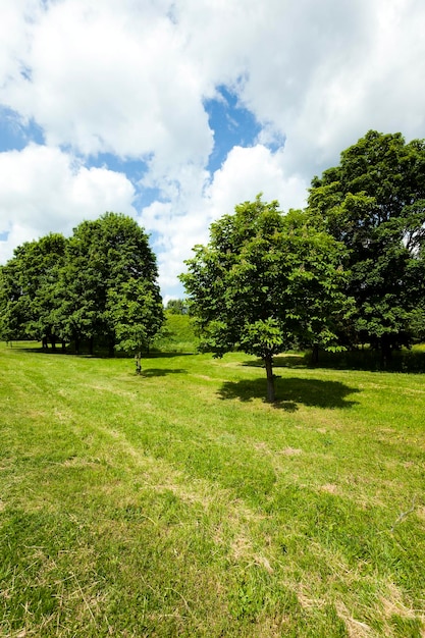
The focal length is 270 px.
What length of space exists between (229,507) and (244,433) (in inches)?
152

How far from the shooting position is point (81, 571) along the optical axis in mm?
3754

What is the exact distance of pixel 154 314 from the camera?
73.3 feet

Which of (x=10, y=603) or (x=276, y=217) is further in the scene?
(x=276, y=217)

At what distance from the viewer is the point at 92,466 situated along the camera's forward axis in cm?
668

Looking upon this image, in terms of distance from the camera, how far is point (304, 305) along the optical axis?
11781 mm

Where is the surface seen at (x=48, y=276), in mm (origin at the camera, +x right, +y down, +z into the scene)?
(-23702, -6109, 39250)

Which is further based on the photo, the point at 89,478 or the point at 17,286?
the point at 17,286

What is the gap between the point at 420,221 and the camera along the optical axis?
21672 mm

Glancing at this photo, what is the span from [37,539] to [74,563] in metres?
0.90

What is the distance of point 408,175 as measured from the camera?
22766 mm

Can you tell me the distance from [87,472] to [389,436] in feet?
29.4

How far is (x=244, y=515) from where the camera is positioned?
4980 millimetres

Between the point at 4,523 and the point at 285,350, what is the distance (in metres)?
10.5

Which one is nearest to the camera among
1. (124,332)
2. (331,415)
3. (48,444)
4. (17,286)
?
(48,444)

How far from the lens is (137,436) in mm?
8516

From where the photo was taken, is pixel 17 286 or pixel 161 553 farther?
pixel 17 286

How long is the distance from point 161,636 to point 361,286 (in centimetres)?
2646

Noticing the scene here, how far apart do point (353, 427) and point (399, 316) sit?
1567 cm

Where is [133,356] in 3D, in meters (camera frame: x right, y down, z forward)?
(-10.27, 4.80, 35.09)

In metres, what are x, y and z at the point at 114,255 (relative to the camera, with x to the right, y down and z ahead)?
(-12.02, -7.82, 33.38)

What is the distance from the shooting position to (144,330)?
20516 millimetres

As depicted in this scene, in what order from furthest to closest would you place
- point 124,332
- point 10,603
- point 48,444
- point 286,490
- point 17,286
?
1. point 17,286
2. point 124,332
3. point 48,444
4. point 286,490
5. point 10,603
